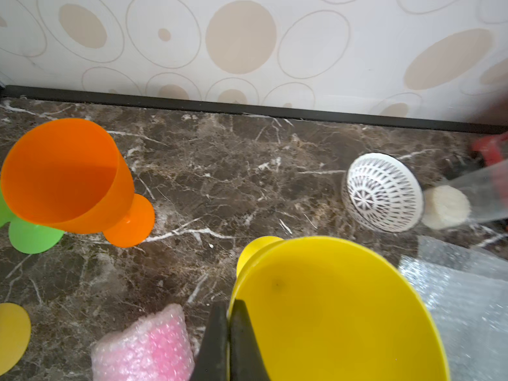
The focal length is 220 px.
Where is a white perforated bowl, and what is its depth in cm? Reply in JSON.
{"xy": [382, 193], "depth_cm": 35.0}
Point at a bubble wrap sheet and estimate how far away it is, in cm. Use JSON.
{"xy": [470, 328], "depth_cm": 29.6}
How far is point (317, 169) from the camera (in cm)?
37.6
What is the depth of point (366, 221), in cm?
29.4
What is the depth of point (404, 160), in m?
0.399
